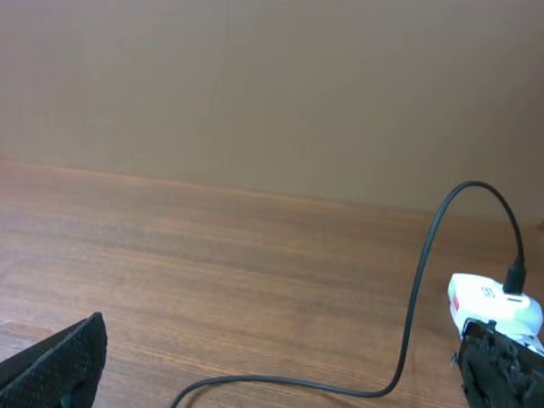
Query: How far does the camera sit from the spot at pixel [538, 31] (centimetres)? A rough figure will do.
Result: around 47 cm
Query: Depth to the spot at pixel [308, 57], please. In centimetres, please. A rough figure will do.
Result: around 54 cm
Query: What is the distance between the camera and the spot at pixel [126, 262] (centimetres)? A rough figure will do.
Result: around 44 cm
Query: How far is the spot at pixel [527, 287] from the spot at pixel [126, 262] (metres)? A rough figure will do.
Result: around 0.48 m
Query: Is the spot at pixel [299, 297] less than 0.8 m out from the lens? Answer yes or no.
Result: yes
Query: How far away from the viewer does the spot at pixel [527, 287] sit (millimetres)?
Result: around 425 mm
